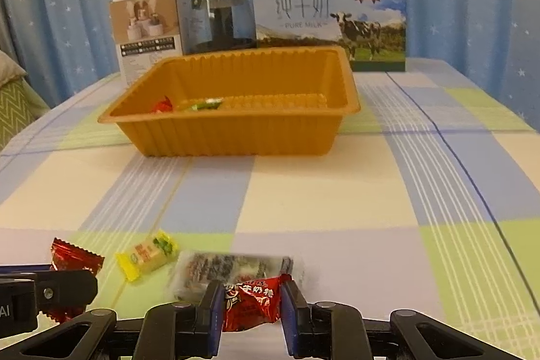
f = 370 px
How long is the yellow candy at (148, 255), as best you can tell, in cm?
4.7 cm.
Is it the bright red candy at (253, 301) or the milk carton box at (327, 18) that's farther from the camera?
The milk carton box.
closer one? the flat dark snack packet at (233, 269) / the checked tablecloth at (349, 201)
The flat dark snack packet.
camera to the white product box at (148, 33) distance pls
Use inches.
24.5 in.
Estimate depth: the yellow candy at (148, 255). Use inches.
10.2 in.
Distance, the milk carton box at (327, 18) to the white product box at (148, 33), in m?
0.334 m.
